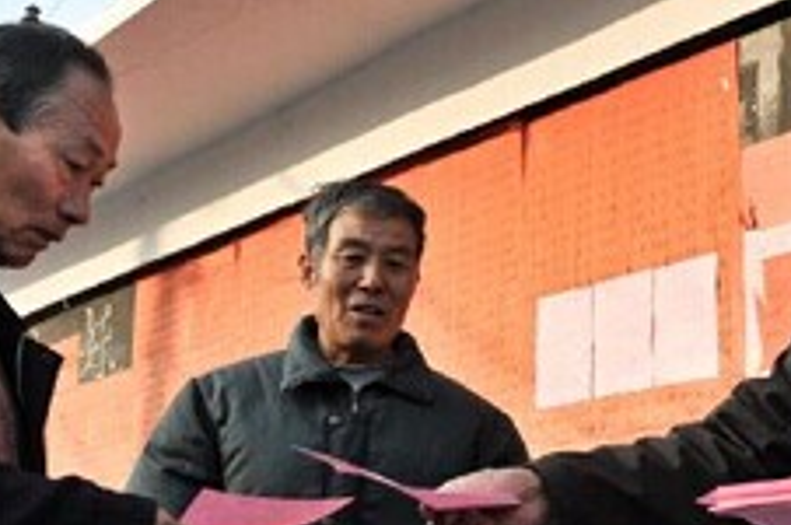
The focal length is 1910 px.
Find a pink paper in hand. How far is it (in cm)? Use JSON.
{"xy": [418, 491], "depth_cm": 212.1}
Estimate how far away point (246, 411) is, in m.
2.777
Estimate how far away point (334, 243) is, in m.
2.833
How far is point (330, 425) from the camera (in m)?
2.759
